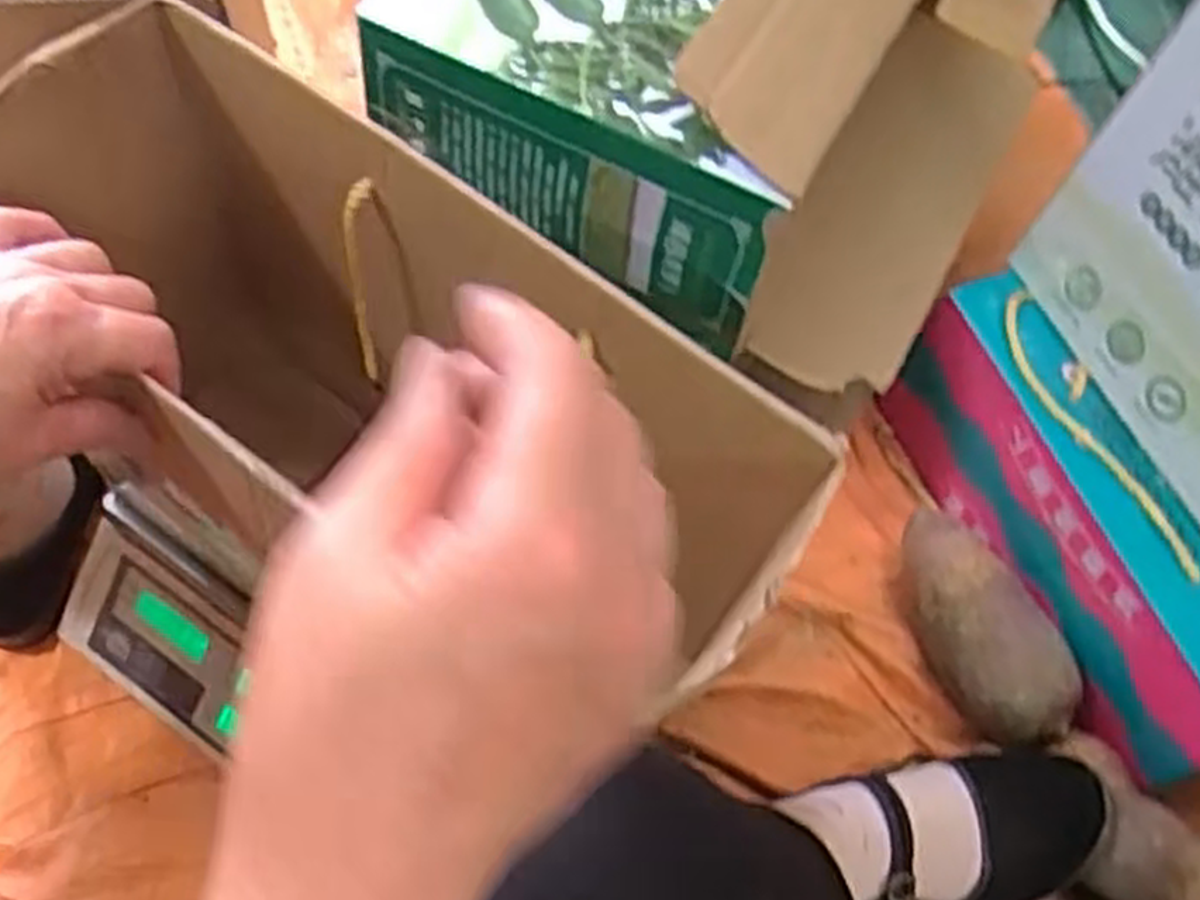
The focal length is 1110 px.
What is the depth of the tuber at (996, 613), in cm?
73.8
